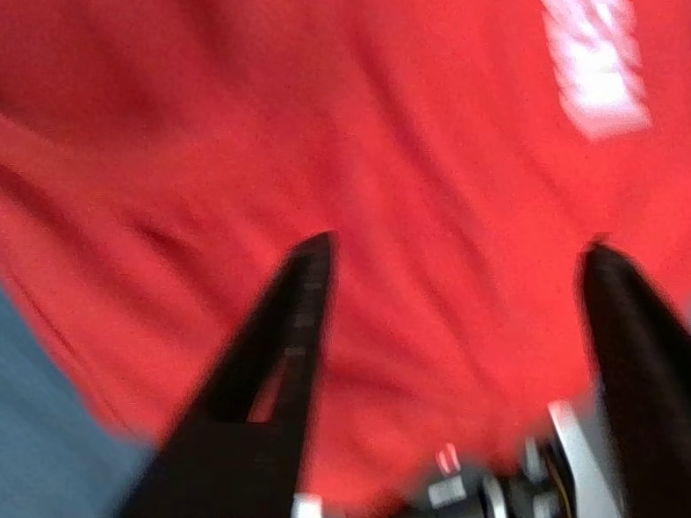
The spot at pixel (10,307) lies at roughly 17 cm from the camera.
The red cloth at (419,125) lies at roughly 18 cm from the camera.
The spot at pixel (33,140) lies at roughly 16 cm from the camera.
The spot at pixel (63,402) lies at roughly 19 cm from the camera.
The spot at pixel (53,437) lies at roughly 20 cm from the camera.
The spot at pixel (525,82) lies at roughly 18 cm from the camera.
